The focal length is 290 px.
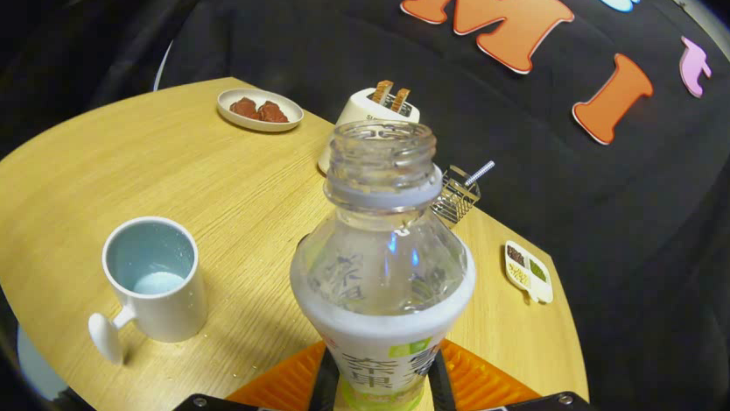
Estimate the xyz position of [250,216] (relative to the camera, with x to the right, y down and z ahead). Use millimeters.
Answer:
(-150, 15, 356)

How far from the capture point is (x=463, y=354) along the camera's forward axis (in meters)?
0.114

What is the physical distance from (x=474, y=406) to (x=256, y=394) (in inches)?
3.25

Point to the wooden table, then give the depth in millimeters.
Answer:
[220,187], 380 millimeters

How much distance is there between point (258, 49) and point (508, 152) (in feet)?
2.486

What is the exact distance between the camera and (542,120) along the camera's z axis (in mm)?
560

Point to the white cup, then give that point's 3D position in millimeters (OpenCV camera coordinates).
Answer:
(153, 279), at (-201, 73, 207)

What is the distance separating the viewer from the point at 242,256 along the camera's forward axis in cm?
29.9

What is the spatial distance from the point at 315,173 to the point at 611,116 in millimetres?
722

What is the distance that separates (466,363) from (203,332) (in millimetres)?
221

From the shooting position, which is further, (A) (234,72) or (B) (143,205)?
(A) (234,72)

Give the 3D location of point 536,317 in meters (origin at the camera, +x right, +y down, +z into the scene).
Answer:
(0.306, 0.228, 0.412)

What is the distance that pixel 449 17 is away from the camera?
1.656 feet

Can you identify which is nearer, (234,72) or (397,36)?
(397,36)

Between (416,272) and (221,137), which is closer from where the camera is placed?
(416,272)

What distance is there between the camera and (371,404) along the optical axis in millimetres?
124

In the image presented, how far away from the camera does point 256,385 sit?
0.089 meters

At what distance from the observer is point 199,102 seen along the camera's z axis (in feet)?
1.874

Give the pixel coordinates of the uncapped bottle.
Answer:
[383, 274]

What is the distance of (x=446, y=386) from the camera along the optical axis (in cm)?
8.9
